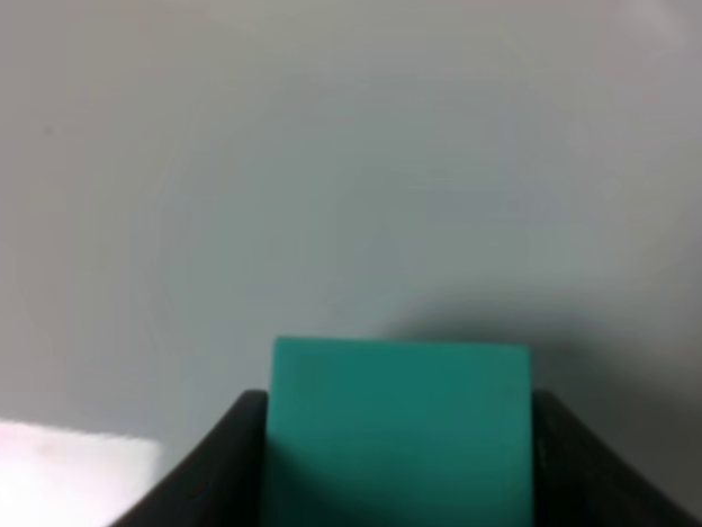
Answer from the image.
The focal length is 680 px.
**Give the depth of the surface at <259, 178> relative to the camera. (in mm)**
154 millimetres

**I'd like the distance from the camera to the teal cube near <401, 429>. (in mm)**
101 millimetres

